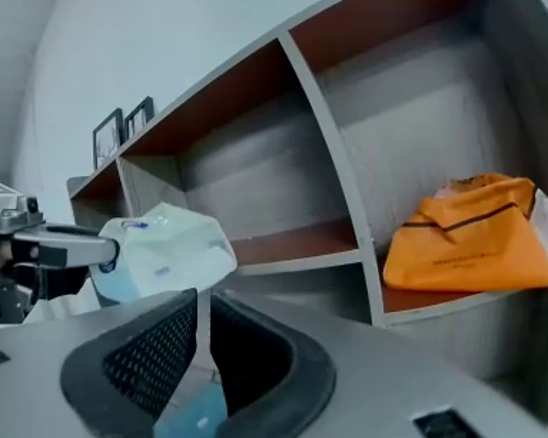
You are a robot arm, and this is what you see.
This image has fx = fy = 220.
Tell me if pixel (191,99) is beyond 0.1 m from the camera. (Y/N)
Y
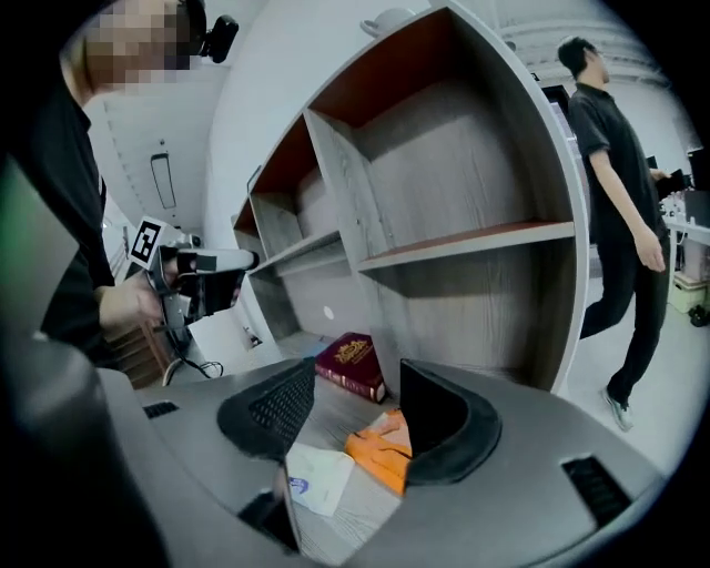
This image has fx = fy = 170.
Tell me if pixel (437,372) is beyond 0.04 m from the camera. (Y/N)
Y
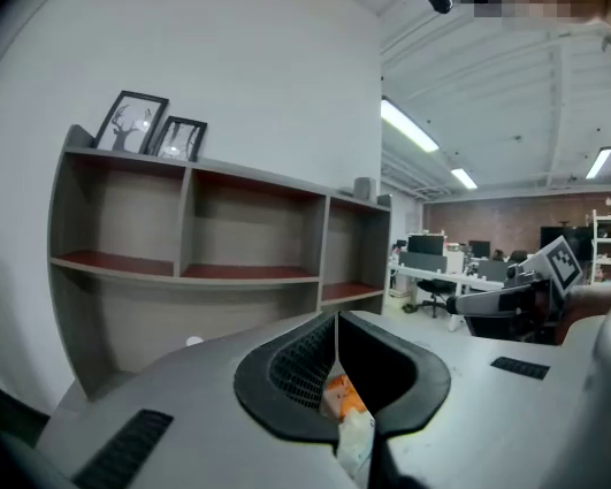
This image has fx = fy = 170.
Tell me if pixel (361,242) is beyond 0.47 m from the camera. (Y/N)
Y
